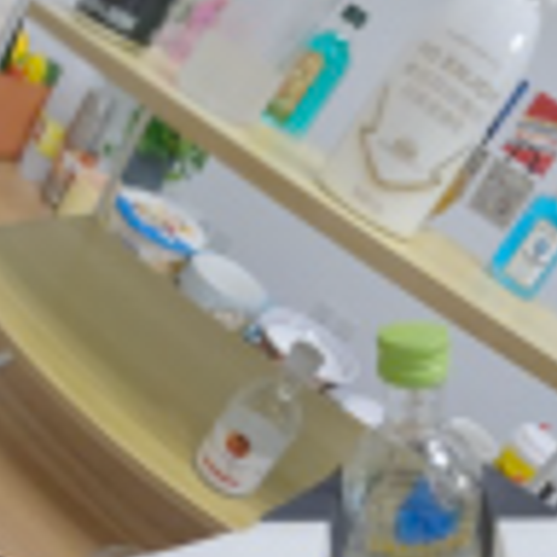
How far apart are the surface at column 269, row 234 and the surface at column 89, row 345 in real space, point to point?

73.1 inches

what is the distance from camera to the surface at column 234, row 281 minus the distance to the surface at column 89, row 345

16.1 inches

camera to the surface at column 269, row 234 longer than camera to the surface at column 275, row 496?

yep

